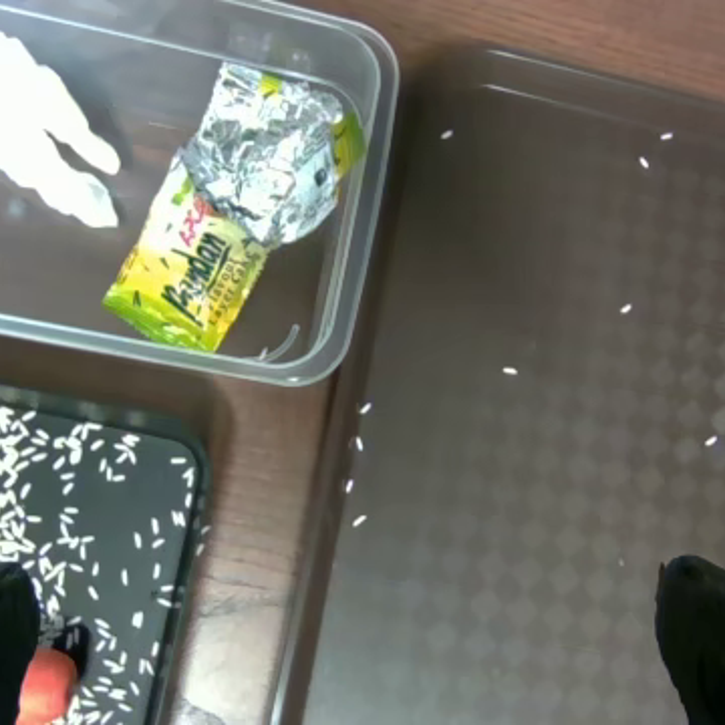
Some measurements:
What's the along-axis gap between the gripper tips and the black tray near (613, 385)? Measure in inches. around 8.3 inches
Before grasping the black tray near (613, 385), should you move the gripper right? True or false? true
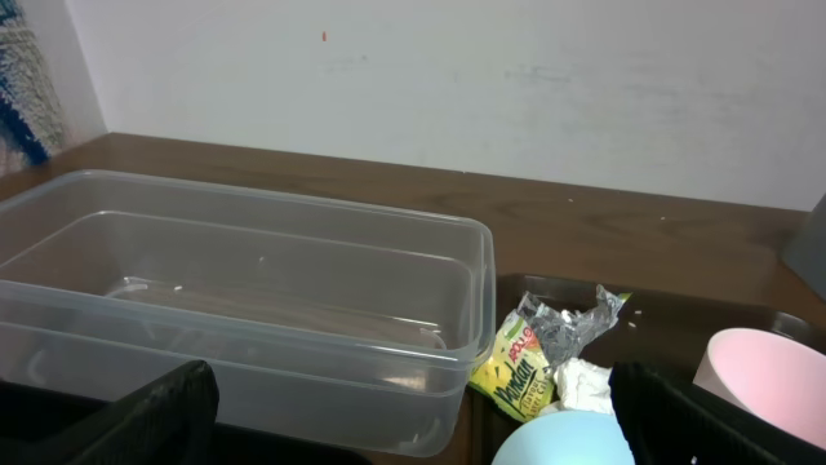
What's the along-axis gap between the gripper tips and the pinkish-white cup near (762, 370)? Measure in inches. around 4.1 inches
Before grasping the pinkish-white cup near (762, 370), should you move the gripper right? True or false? true
